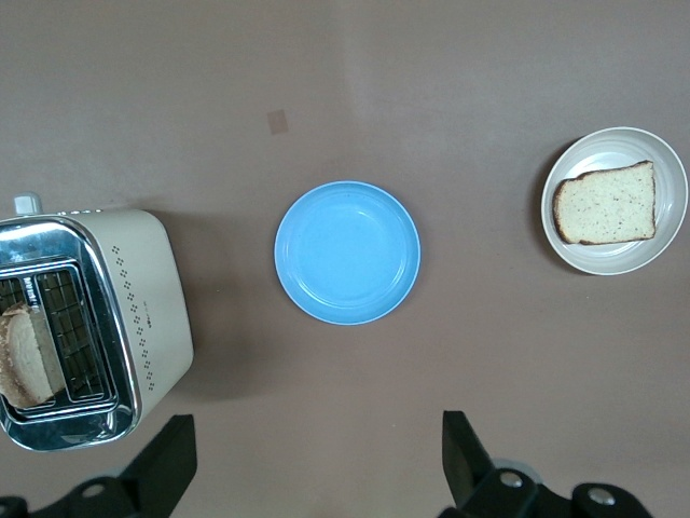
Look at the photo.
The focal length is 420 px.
1. In the camera view, which side of the toaster, left or right, faces away from the gripper? Answer in JSON.
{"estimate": "left"}
2. Which of the gripper's sides, left or right, faces the toaster from the wrist camera's view? Answer in JSON.
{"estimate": "left"}
